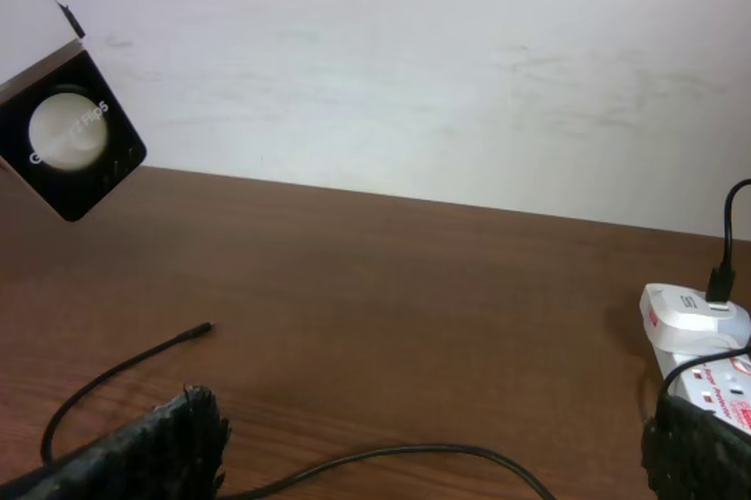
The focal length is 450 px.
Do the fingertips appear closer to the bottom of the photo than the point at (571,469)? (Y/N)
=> N.
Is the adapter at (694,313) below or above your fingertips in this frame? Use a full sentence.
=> In the frame, the adapter at (694,313) is above the fingertips.
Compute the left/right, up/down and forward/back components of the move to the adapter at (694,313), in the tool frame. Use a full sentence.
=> Using the gripper's own axes, the move from the fingertips to the adapter at (694,313) is 19 cm right, 11 cm down and 22 cm forward.
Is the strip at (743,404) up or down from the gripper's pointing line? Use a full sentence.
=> For pointing at the strip at (743,404), the required vertical shift in gripper coordinates is down.
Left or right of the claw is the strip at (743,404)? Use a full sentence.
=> Compared with the jaws, the strip at (743,404) is off to the right.
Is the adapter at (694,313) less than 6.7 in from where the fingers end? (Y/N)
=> N
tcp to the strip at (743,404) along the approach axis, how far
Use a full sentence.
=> The remaining forward travel before the fingers are even with the strip at (743,404) is 16 cm.
